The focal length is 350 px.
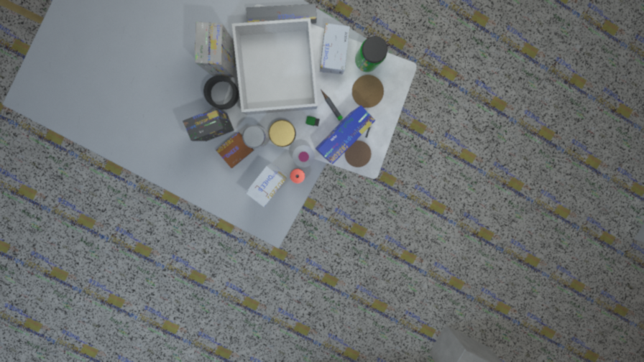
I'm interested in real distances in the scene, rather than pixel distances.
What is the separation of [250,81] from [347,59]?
31.2cm

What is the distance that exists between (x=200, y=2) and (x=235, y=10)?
10.7 centimetres

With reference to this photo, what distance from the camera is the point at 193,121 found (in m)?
0.941

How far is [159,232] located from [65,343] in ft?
2.495

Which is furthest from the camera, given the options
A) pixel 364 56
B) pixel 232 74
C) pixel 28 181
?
pixel 28 181

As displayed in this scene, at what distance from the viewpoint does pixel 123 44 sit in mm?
1057

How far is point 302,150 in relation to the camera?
1.003 m

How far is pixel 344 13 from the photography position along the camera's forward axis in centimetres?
168.8

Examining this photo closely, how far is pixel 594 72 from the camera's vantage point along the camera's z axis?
1.788 m

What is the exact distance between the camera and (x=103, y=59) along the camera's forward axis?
3.472ft

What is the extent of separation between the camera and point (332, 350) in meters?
1.870

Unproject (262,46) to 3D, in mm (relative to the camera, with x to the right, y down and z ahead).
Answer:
(-183, -417, 1076)

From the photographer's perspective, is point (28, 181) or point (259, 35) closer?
point (259, 35)

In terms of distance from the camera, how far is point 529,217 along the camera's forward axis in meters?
1.852

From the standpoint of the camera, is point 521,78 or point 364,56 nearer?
point 364,56

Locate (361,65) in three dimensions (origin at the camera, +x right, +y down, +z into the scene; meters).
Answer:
(0.119, -0.349, 1.054)

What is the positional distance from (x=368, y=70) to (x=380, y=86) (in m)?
0.067
